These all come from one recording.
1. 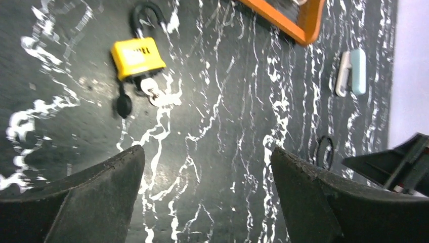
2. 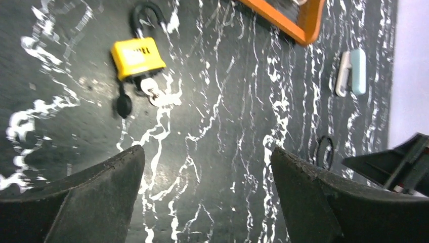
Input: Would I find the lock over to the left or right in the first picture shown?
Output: left
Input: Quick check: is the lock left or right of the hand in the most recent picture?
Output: left
